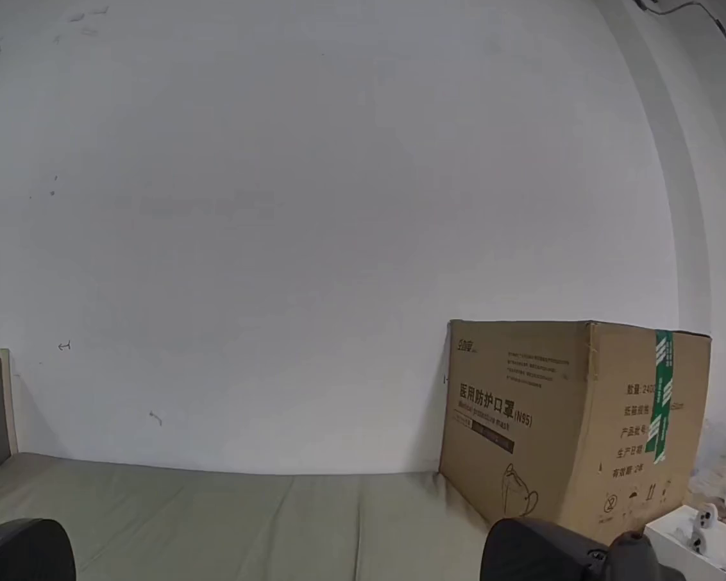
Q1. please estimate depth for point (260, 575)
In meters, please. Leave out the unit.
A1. 0.493

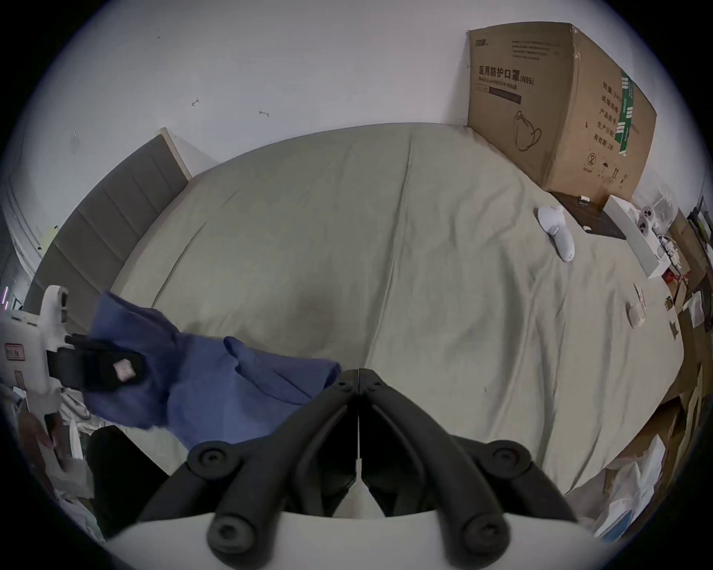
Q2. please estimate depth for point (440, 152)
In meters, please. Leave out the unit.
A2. 0.496

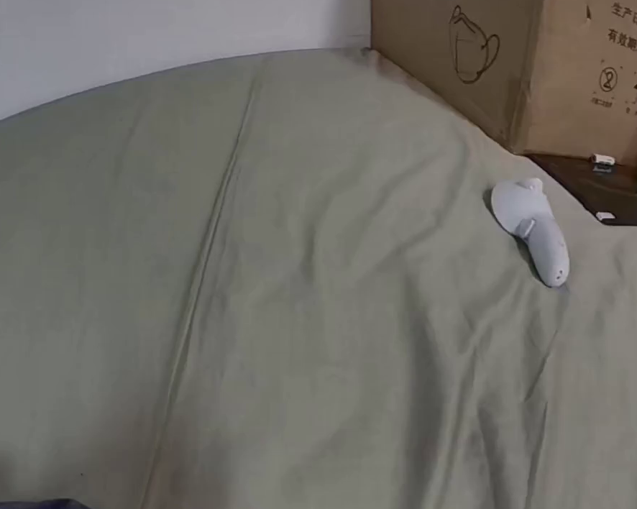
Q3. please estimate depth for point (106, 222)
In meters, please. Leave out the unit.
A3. 0.400

